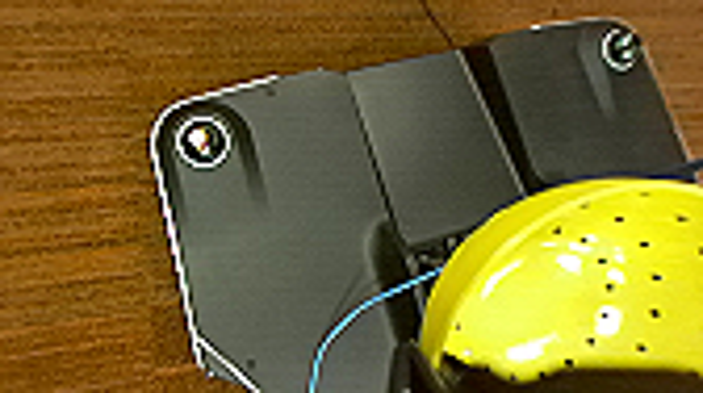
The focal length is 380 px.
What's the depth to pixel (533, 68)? about 495 mm
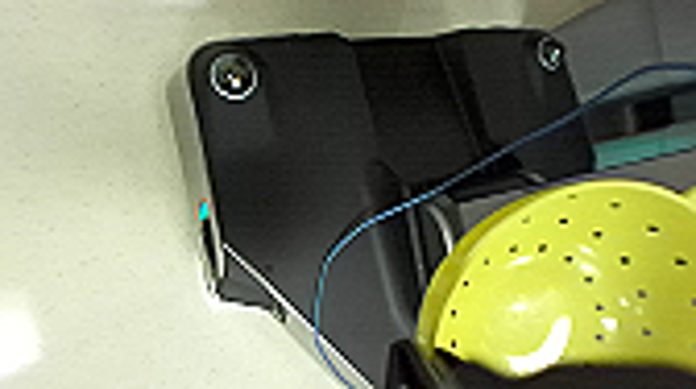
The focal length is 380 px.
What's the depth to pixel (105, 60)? about 680 mm
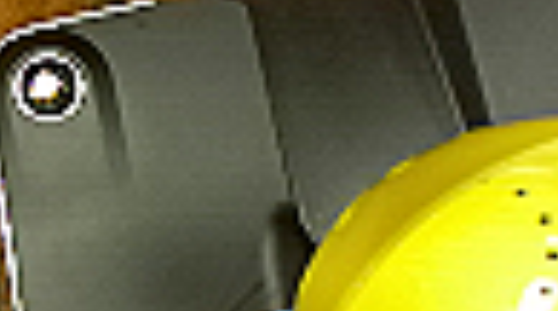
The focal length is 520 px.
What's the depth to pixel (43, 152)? about 387 mm
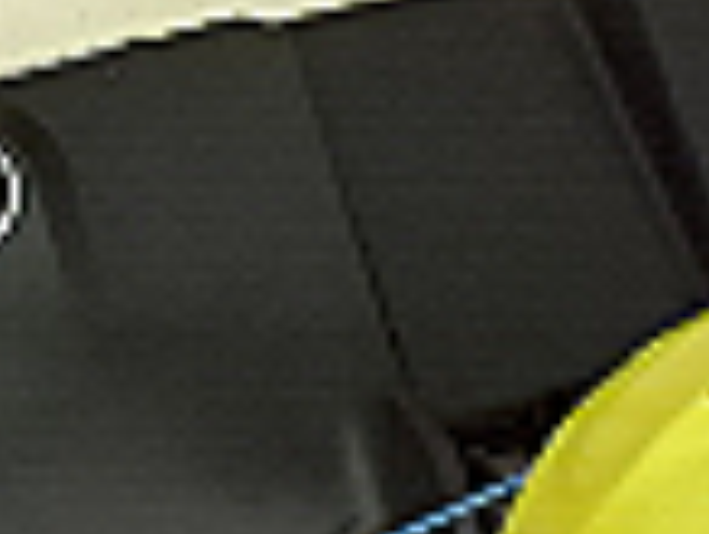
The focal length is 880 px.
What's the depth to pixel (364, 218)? about 473 mm
